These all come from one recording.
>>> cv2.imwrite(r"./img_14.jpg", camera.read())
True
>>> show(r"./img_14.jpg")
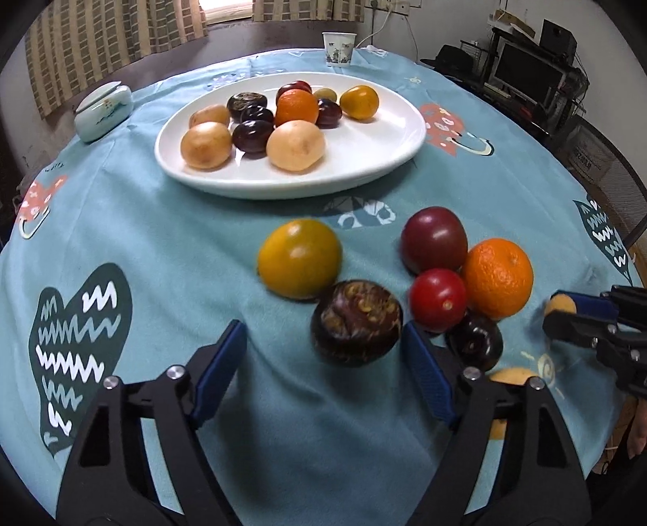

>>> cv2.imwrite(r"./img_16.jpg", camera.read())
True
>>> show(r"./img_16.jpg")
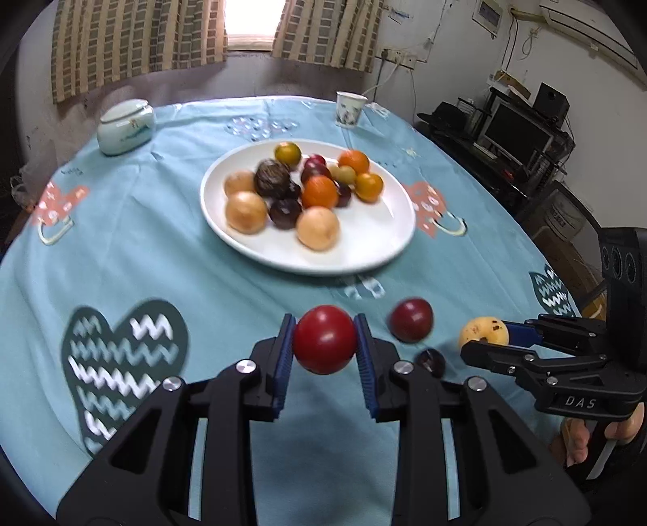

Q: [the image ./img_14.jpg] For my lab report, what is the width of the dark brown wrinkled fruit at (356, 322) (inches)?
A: 1.5 in
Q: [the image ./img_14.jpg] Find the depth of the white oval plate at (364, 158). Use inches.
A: 7.6 in
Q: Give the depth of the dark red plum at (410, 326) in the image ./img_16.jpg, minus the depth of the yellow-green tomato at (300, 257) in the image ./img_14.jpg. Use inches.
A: 3.1 in
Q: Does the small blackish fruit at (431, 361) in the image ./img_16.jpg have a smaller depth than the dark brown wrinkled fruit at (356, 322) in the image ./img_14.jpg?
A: no
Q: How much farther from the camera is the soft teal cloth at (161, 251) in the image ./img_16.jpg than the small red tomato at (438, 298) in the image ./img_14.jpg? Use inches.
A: 4.6 in
